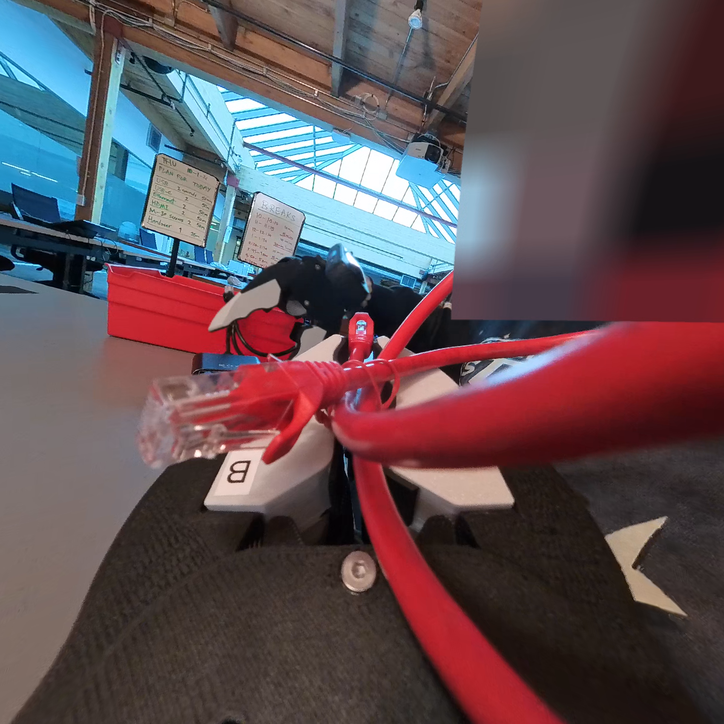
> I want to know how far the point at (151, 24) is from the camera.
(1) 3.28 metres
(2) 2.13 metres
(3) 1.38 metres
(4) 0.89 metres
1
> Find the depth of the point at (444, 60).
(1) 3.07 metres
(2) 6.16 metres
1
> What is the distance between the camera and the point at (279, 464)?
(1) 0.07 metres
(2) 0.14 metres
1
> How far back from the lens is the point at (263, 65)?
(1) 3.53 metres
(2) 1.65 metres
1
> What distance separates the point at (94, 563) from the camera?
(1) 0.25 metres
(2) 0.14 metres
2
